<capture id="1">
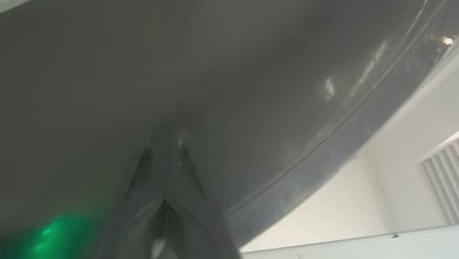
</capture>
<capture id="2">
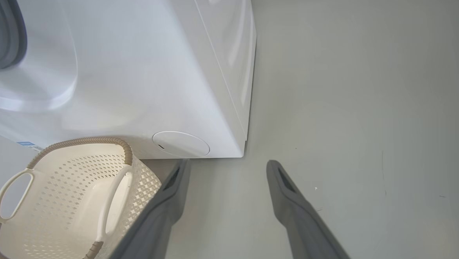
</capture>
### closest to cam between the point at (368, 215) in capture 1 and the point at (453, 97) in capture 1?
the point at (453, 97) in capture 1

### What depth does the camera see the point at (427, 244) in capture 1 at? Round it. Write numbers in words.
one hundred fifty-three centimetres

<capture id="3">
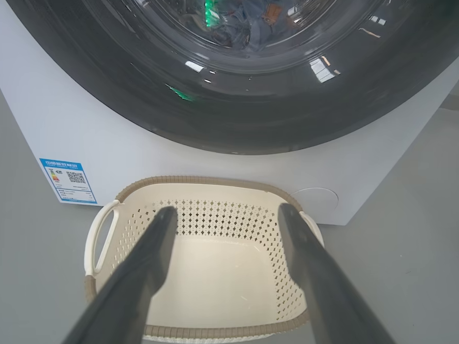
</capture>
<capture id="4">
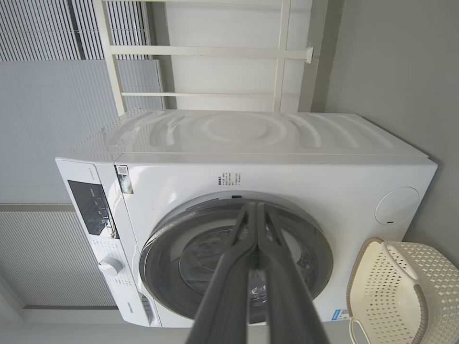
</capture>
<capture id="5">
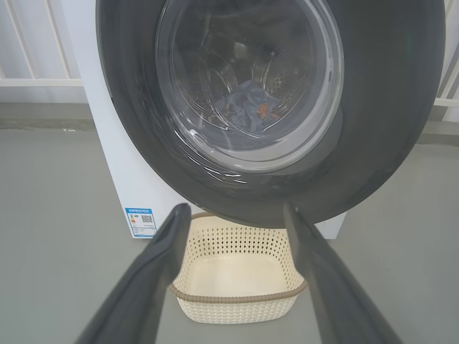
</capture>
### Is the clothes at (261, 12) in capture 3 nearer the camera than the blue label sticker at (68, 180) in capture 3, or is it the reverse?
the clothes

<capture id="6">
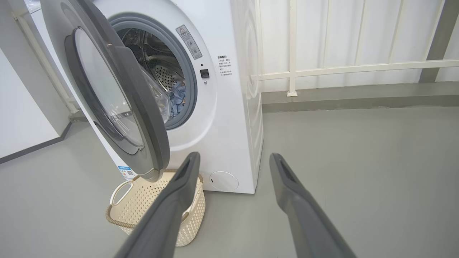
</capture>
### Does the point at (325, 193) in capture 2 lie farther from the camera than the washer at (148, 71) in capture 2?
yes

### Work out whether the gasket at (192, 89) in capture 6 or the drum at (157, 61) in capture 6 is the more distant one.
the drum

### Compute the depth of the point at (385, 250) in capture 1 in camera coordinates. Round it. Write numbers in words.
one hundred forty-nine centimetres

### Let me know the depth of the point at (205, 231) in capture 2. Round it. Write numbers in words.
thirty-two centimetres

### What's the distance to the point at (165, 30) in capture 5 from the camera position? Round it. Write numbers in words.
thirty-seven centimetres

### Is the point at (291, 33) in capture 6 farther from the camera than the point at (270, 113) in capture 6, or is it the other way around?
the point at (270, 113) in capture 6

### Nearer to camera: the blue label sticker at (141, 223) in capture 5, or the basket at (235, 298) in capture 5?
the basket

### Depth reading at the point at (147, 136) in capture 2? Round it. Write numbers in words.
thirty-three centimetres

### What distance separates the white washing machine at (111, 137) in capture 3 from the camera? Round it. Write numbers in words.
thirty-six centimetres

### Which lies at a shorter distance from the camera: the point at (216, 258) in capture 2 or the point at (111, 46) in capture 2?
the point at (111, 46) in capture 2

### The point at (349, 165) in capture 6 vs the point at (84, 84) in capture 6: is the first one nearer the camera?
no

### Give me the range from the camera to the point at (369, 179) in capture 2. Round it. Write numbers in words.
thirty centimetres

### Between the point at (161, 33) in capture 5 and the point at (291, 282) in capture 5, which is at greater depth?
the point at (291, 282) in capture 5

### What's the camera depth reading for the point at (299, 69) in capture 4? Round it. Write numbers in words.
one hundred sixteen centimetres

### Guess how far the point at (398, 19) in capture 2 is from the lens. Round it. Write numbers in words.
forty-nine centimetres

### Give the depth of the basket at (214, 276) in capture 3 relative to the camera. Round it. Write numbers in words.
forty-four centimetres

